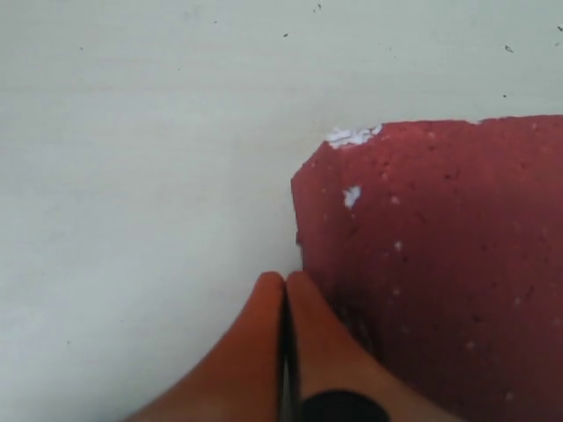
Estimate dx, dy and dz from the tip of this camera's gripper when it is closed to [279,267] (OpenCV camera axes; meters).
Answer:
(-0.002, -0.006, 0.028)

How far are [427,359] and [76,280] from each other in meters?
0.102

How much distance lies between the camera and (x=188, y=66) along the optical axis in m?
0.161

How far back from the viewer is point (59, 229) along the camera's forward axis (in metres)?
0.136

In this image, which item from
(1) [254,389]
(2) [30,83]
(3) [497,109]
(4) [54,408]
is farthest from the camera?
(3) [497,109]

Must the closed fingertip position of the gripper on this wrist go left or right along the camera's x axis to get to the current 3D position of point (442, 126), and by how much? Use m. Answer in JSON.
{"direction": "right", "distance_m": 0.039}

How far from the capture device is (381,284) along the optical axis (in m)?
0.099

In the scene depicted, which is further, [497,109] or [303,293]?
[497,109]

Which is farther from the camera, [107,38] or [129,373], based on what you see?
[107,38]

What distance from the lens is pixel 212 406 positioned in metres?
0.061

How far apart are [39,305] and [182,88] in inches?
3.32

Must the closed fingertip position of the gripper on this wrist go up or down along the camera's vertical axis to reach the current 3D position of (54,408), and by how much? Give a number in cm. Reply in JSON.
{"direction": "down", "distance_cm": 2.9}

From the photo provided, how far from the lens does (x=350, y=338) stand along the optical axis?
83 mm

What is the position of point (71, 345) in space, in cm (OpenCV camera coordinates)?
(-6.1, 4.5, 12.8)

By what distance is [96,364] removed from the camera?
128mm

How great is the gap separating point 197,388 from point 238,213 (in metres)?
0.086

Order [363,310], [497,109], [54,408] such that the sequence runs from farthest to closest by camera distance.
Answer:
[497,109] → [54,408] → [363,310]

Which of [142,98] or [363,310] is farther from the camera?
[142,98]

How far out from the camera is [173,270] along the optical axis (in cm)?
14.0

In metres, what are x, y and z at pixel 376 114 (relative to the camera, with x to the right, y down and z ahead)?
(0.038, -0.030, 0.172)

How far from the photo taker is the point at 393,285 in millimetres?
100

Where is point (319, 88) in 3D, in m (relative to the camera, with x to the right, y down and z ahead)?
(0.016, -0.040, 0.170)

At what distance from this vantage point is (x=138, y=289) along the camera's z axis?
13.6 cm

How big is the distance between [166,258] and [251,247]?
2.8 centimetres

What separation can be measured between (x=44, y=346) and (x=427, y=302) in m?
0.107

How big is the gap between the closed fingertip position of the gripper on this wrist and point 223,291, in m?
0.029

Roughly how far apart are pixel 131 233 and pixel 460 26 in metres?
0.163
